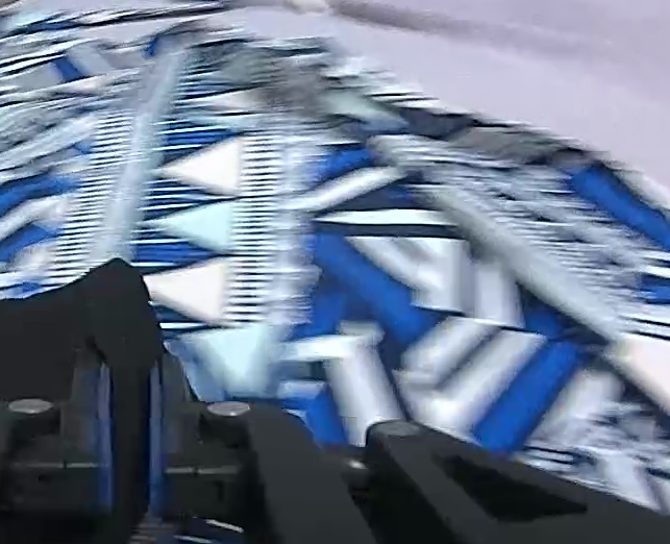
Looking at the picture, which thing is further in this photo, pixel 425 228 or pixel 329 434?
pixel 425 228

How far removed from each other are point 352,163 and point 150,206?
0.237 feet

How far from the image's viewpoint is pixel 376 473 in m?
0.089

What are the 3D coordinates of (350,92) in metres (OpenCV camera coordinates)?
(0.007, -0.066, 0.284)

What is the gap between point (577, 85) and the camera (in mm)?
343

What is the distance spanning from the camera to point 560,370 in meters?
0.207

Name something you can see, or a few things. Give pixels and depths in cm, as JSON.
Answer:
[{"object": "patterned cloth", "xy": [453, 248], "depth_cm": 24.0}]

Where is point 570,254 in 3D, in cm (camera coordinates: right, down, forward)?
(7.4, -0.4, 23.5)

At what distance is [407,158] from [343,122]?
0.110 ft

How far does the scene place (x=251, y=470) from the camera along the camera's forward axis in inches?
3.39

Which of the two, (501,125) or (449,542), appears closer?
(449,542)

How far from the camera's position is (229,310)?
21.8 centimetres

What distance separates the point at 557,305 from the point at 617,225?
0.049 meters

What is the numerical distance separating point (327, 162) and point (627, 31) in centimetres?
21.7

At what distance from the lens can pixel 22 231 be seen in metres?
0.248

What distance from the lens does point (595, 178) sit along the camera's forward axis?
0.271 meters

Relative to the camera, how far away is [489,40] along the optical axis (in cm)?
38.8

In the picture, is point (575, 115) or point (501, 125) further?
point (575, 115)
